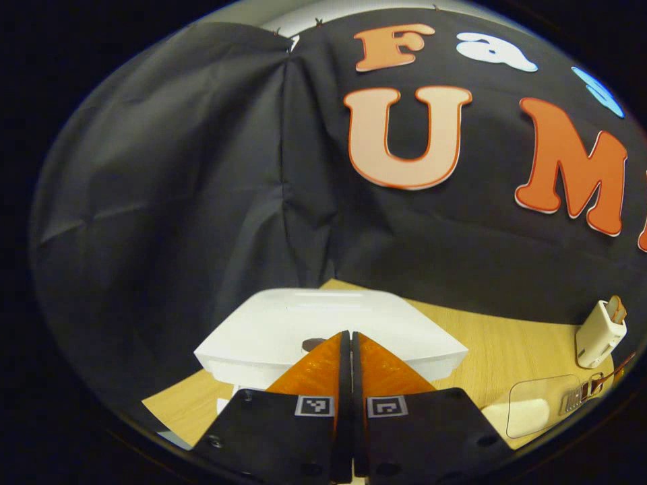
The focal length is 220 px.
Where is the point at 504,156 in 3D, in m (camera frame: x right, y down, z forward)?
(0.364, -0.207, 0.292)

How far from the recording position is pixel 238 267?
0.697 m

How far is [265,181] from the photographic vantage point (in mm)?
708

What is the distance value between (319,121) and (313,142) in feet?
0.310

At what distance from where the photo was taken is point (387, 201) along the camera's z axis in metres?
0.521

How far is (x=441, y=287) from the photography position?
537 millimetres

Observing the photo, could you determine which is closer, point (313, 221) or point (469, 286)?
point (469, 286)

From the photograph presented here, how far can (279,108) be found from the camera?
670 millimetres

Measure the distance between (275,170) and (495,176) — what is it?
67.5cm

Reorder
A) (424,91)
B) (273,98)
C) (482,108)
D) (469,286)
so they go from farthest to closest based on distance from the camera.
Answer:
(273,98)
(469,286)
(424,91)
(482,108)

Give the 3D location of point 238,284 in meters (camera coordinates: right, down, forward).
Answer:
(-0.301, 0.164, 0.703)

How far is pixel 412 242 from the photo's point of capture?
20.38 inches

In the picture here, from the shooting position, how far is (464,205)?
39.5 centimetres

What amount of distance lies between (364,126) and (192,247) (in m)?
0.631

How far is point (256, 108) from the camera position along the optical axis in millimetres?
610

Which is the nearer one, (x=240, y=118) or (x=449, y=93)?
(x=449, y=93)

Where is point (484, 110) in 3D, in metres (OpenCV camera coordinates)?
(0.325, -0.325, 0.274)

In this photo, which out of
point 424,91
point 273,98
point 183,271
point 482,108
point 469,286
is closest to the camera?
point 482,108

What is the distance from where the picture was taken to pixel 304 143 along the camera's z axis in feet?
2.212

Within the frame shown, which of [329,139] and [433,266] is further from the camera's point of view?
[329,139]

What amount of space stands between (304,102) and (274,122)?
0.453 ft

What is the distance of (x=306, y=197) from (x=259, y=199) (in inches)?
6.51

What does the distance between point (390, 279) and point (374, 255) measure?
10.0 centimetres
